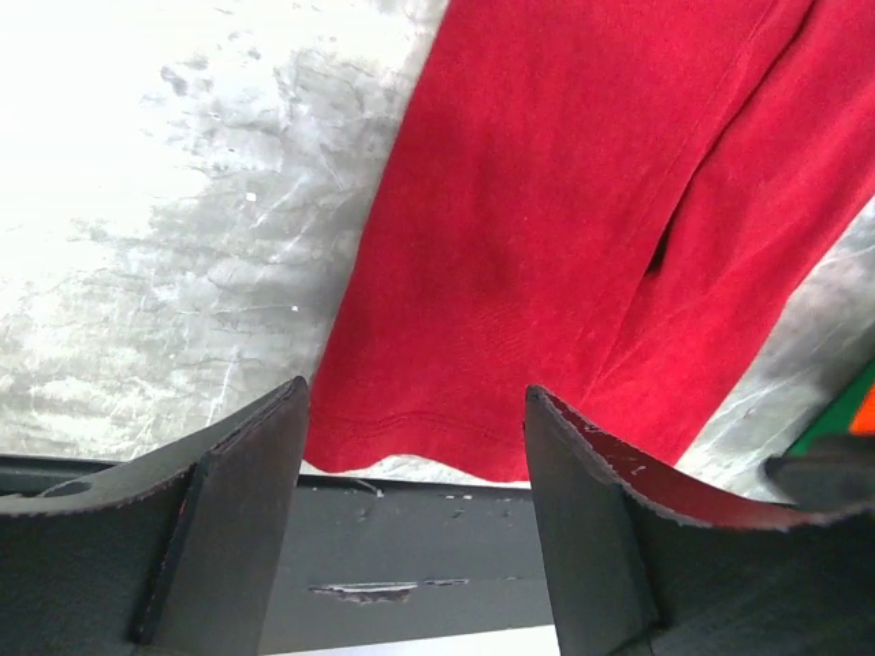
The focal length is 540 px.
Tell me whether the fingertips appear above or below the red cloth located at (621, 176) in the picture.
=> below
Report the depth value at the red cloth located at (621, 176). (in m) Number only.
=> 0.21
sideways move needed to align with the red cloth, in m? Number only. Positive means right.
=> +0.08
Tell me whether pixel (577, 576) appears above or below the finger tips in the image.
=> below
